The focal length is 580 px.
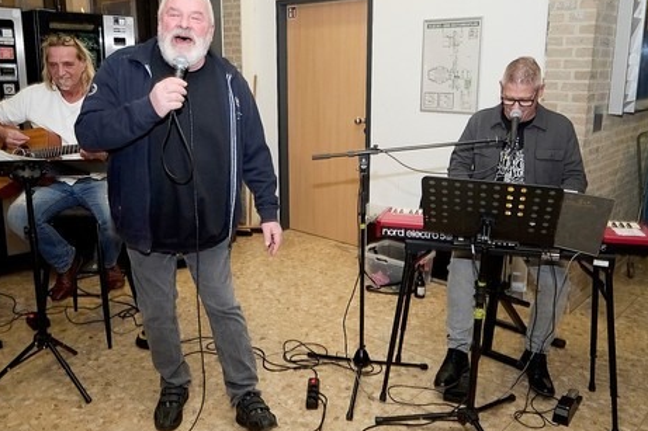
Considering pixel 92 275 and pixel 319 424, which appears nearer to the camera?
pixel 319 424

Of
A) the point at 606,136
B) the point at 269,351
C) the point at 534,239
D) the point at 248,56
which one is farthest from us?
the point at 248,56

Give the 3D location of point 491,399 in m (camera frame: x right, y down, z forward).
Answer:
(0.70, 0.77, 2.46)

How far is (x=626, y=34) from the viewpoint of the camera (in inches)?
125

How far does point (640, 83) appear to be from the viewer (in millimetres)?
3497

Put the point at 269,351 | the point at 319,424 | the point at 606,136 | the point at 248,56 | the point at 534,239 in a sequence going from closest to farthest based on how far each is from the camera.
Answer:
1. the point at 534,239
2. the point at 319,424
3. the point at 269,351
4. the point at 606,136
5. the point at 248,56

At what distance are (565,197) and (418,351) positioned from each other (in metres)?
1.25

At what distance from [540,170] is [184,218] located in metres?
1.47

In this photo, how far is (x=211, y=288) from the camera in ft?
6.87

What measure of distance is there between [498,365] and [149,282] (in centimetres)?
164

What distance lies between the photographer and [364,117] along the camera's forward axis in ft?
13.9

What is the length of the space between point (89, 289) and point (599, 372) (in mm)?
2921

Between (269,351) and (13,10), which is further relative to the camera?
(13,10)

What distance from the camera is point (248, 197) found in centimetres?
501

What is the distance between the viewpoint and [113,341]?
294cm

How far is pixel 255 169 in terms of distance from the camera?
217 centimetres

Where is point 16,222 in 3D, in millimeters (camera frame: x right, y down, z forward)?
(-1590, 35, 2963)

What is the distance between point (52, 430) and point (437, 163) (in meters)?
2.64

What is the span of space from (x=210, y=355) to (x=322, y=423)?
2.50ft

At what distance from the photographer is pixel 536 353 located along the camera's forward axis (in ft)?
8.37

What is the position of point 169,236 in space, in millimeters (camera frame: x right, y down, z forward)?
(-537, 72, 1998)

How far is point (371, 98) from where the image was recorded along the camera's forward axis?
13.5 feet

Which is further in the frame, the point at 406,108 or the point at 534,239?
the point at 406,108
